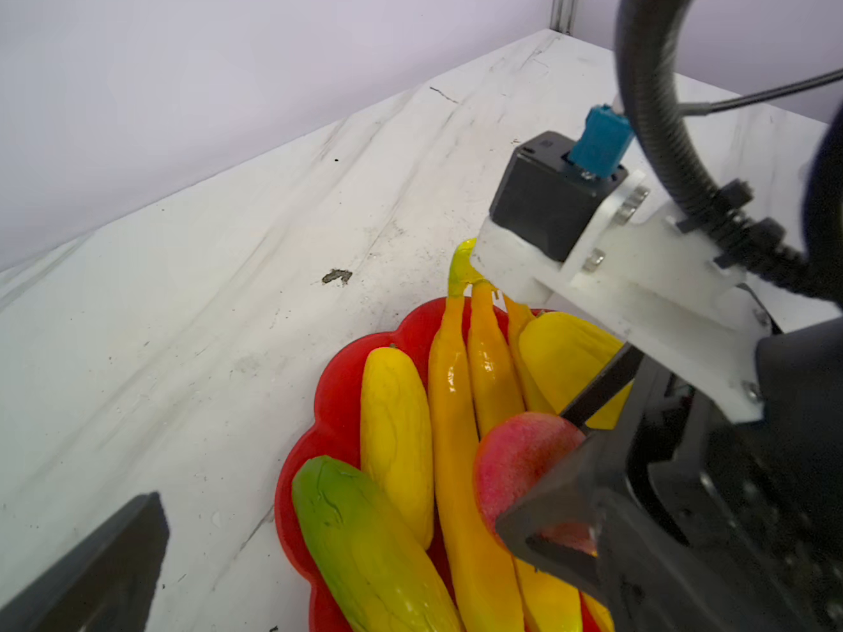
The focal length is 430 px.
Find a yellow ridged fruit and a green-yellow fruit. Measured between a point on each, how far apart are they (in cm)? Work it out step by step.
Yellow ridged fruit: pixel (394, 414), depth ≈ 28.2 cm
Green-yellow fruit: pixel (382, 579), depth ≈ 21.4 cm
Gap in the image plane ≈ 5.7 cm
Depth gap = 28.2 − 21.4 = 6.8 cm
Straight-line distance = √(gap in the image plane² + depth gap²) = √(5.7² + 6.8²) = 8.9 cm
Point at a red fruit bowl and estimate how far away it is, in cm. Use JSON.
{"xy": [331, 438], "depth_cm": 29.5}
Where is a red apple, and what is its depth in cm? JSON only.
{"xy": [531, 440], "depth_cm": 19.1}
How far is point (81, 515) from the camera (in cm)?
32.3
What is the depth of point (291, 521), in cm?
25.4
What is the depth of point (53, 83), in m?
0.478
